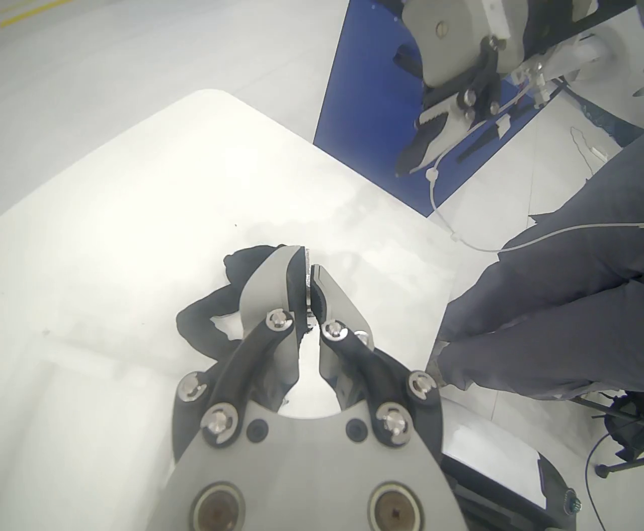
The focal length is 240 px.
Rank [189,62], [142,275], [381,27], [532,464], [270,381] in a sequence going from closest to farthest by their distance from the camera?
[270,381] < [142,275] < [381,27] < [532,464] < [189,62]

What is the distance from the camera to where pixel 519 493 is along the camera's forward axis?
1.774ft

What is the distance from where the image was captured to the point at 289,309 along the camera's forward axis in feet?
0.32

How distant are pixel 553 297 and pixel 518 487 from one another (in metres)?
0.51

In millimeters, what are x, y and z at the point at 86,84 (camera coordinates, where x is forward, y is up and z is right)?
(1231, 1030, -1290)

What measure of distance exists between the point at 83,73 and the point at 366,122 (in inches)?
71.92

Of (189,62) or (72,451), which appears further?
(189,62)

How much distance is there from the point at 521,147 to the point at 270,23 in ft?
7.73

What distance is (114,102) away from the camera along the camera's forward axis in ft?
3.98

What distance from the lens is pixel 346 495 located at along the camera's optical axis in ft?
0.17

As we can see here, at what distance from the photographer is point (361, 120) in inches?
22.40

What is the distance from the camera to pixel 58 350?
9.69 inches

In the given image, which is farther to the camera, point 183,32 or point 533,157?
point 533,157

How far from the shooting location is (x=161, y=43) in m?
1.49

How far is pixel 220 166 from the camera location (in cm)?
39.2

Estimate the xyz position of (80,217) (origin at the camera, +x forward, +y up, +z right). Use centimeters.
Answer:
(30.9, 6.5, -31.7)

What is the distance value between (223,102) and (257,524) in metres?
0.57

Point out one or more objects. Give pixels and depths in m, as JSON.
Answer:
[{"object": "thin metal key", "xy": [307, 286], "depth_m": 0.114}]
